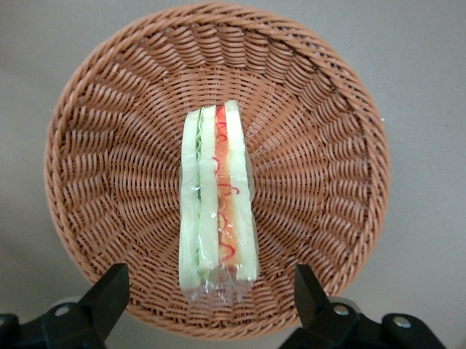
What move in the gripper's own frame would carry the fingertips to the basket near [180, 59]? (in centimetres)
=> 3.5 centimetres to the left, 14.1 centimetres up and 10.9 centimetres forward from the fingertips.
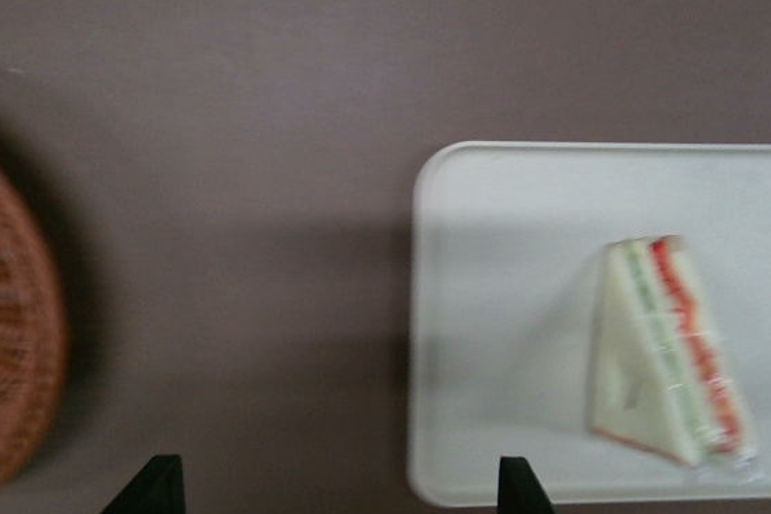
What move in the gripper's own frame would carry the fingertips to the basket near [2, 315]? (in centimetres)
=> 23.3 centimetres to the left, 0.7 centimetres up and 18.4 centimetres forward from the fingertips.
